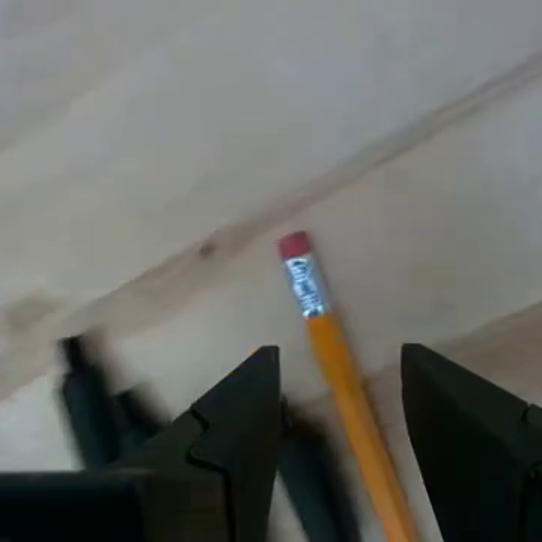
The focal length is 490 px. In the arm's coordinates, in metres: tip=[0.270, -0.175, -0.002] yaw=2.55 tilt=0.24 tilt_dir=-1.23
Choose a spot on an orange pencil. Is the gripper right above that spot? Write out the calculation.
Orange pencil: at (333, 362)
Going straight down, the gripper lands at: (339, 352)
Error right in the image ≈ -0.002 m
Error up in the image ≈ -0.003 m
Image right, in the arm's axes = (cos(yaw), sin(yaw)) = (cos(2.55), sin(2.55)) = (-0.830, 0.558)
Image up, in the arm's axes = (-sin(yaw), cos(yaw)) = (-0.558, -0.830)
Move = error right * image right + error up * image up = -0.002 * (-0.830, 0.558) + (-0.003) * (-0.558, -0.830) = (0.003, 0.001) m
New position = tip + move = (0.270, -0.175) + (0.003, 0.001) = (0.273, -0.174) m
Distance to move = sqrt(0.003^2 + 0.001^2) = 0.003 m
Lined up (within 0.02 m)? 0.003 < 0.02, so yes
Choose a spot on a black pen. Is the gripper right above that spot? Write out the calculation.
Black pen: at (85, 399)
Going straight down, the gripper lands at: (339, 352)
Error right in the image ≈ -0.066 m
Error up in the image ≈ -0.015 m
Image right, in the arm's axes = (cos(yaw), sin(yaw)) = (cos(2.55), sin(2.55)) = (-0.830, 0.558)
Image up, in the arm's axes = (-sin(yaw), cos(yaw)) = (-0.558, -0.830)
Move = error right * image right + error up * image up = -0.066 * (-0.830, 0.558) + (-0.015) * (-0.558, -0.830) = (0.063, -0.024) m
New position = tip + move = (0.270, -0.175) + (0.063, -0.024) = (0.333, -0.199) m
Distance to move = sqrt(0.063^2 + (-0.024)^2) = 0.067 m
Lined up (within 0.02 m)? 0.067 >= 0.02, so no
